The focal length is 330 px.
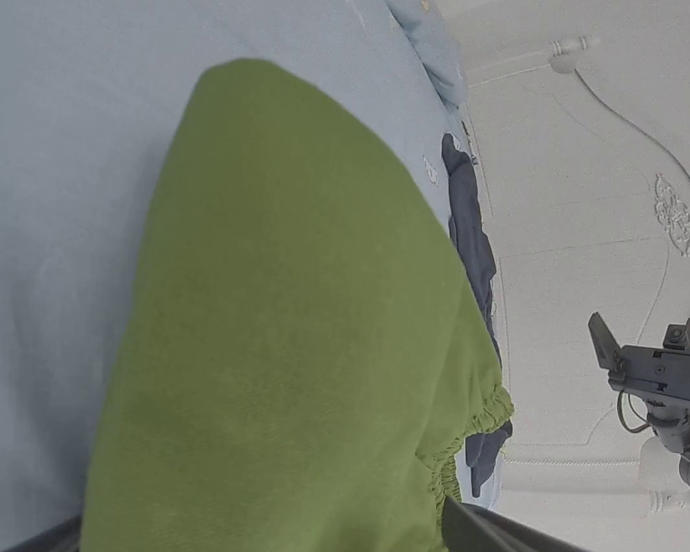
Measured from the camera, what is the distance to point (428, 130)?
1.727 feet

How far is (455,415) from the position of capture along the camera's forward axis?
0.588ft

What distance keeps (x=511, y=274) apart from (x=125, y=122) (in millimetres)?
961

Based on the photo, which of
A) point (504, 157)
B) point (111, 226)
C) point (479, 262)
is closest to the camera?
point (111, 226)

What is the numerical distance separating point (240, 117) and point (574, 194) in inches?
41.66

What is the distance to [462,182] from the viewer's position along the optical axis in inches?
23.49

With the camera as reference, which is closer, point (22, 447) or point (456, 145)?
point (22, 447)

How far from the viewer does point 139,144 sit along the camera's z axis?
8.9 cm

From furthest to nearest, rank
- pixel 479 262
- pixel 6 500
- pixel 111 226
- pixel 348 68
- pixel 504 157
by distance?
pixel 504 157 > pixel 479 262 > pixel 348 68 > pixel 111 226 > pixel 6 500

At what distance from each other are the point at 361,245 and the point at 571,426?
0.89 metres

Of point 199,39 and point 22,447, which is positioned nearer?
point 22,447

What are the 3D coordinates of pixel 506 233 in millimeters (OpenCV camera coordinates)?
(459, -131, 937)

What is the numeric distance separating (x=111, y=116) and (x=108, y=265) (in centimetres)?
4.7

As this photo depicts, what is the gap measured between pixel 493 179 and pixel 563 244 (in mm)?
291

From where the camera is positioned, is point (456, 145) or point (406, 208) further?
point (456, 145)

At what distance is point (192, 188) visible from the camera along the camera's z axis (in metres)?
0.06

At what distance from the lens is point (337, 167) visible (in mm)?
81

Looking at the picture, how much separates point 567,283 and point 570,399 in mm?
292

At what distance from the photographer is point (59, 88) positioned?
0.222ft

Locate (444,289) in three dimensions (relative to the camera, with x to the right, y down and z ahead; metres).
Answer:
(0.037, 0.004, 0.125)

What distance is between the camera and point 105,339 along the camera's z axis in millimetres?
70

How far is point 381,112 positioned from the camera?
0.32 m

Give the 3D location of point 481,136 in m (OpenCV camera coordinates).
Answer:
(0.453, -0.465, 1.073)
